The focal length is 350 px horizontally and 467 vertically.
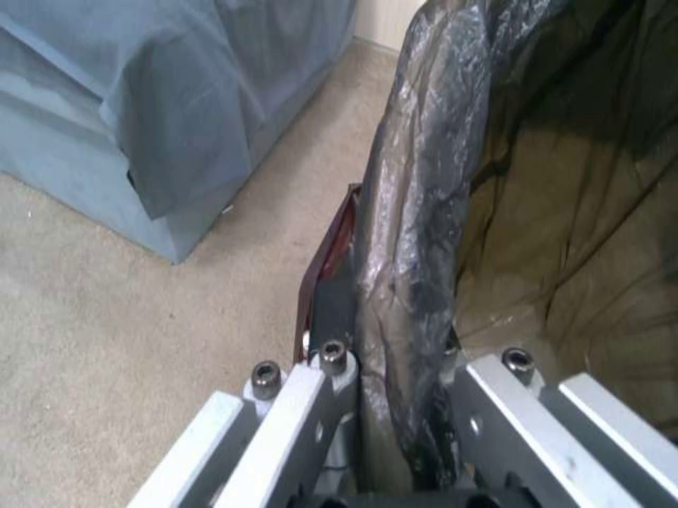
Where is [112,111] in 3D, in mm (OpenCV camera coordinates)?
(-199, -99, 302)

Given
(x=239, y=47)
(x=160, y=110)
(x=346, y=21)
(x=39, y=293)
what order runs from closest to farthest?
(x=160, y=110) < (x=239, y=47) < (x=39, y=293) < (x=346, y=21)

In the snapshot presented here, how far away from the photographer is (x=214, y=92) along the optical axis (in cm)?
35.7

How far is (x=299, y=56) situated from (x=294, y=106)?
182 mm

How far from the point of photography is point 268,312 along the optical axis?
51.1cm

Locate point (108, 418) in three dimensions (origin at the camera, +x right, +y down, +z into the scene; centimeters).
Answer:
(-27.7, 14.4, 41.3)

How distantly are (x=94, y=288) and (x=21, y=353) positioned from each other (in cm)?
9.7

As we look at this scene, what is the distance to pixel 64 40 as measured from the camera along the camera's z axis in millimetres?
286

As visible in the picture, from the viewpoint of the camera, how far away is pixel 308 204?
0.636m

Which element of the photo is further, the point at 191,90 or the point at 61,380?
the point at 61,380

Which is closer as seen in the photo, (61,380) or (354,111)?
(61,380)

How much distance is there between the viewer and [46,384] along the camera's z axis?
1.372 ft

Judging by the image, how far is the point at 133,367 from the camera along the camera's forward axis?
1.470 feet

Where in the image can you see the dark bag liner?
(416,212)

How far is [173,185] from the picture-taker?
392mm

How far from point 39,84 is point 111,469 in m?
0.322

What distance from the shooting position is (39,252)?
500 millimetres

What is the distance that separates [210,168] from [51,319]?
0.900 ft
